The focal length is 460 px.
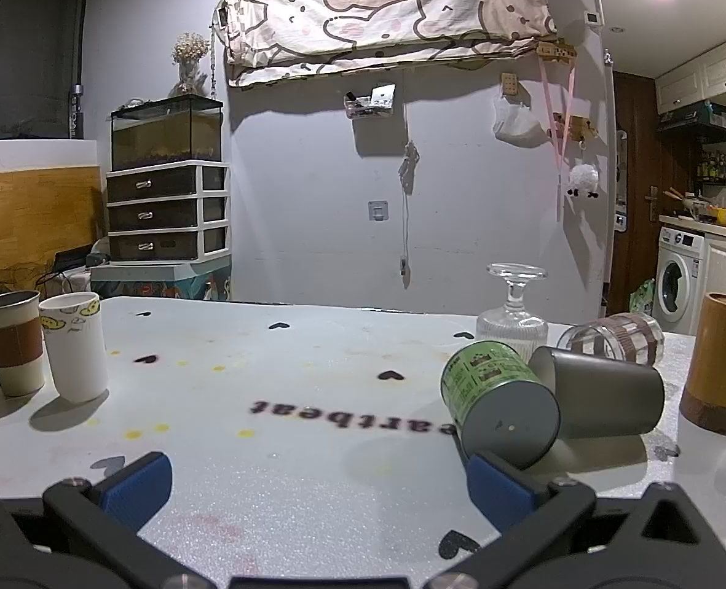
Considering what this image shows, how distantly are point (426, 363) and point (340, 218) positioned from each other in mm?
844

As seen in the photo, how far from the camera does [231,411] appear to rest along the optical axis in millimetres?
369

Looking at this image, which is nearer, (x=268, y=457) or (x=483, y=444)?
(x=483, y=444)

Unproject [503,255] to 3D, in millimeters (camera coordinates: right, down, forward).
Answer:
(376, -108, 1187)

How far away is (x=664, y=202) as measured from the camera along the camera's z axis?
2.719m

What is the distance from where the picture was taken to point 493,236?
1182 millimetres

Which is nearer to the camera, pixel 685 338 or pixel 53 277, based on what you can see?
pixel 685 338

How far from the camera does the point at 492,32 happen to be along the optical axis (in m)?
1.020

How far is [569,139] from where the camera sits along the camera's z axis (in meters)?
1.060

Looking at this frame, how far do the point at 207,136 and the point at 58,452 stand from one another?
109.3 centimetres

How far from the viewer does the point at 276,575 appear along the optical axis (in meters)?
0.196

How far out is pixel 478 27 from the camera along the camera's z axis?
1.026m

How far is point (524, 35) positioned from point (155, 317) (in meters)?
1.083

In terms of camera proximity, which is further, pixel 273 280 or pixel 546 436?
pixel 273 280

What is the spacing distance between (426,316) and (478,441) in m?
0.390

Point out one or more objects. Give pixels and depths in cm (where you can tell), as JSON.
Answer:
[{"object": "brown cylinder", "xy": [723, 362]}, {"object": "upturned stemmed glass", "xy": [514, 315]}, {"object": "grey cup", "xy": [600, 392], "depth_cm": 29.7}, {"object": "white table", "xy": [314, 371], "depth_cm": 46.2}, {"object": "green labelled cup", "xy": [498, 401], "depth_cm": 27.1}, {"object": "checked glass", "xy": [612, 340]}]

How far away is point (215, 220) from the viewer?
4.068ft

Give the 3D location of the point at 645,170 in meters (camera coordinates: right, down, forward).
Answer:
(2.020, -0.930, 2.734)
